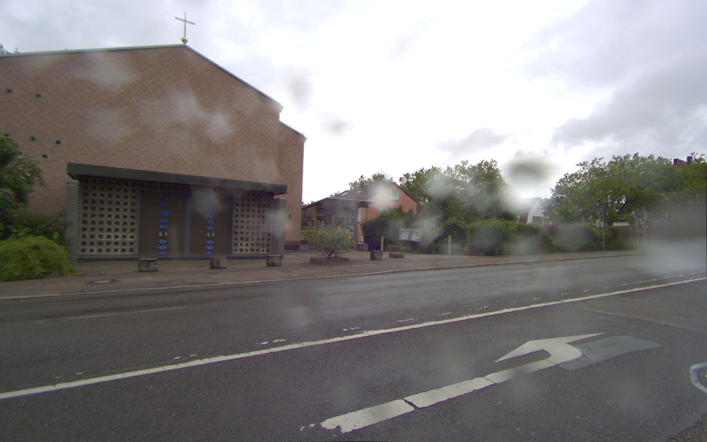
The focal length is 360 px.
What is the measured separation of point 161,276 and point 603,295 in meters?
11.7

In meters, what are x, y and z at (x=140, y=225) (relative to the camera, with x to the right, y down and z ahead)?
(-10.43, 0.11, 17.50)

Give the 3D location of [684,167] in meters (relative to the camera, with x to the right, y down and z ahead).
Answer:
(43.48, -7.11, 47.96)

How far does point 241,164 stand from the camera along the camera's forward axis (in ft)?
77.4

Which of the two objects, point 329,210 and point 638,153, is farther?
point 638,153

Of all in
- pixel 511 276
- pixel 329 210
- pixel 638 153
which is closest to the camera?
pixel 511 276

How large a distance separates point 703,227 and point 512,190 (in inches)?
920

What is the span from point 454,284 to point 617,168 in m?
52.8

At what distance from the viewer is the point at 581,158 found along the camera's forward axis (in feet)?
172

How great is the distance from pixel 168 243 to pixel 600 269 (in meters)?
18.8

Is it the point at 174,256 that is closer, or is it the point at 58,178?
the point at 174,256

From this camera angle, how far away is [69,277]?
405 inches

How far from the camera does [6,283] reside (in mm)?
9203

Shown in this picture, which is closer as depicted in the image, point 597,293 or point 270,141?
point 597,293

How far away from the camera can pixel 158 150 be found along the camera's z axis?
68.9ft

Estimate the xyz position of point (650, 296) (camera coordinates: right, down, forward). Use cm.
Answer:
(636, 151, 784)

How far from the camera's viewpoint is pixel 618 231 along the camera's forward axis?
29.8 metres

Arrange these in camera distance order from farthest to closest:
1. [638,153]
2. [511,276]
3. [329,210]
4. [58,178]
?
1. [638,153]
2. [329,210]
3. [58,178]
4. [511,276]

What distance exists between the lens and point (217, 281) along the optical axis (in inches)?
410

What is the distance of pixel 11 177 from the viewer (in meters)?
15.4

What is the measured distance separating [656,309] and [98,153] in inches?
934

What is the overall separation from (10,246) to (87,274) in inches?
83.0

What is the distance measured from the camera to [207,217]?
62.9 feet
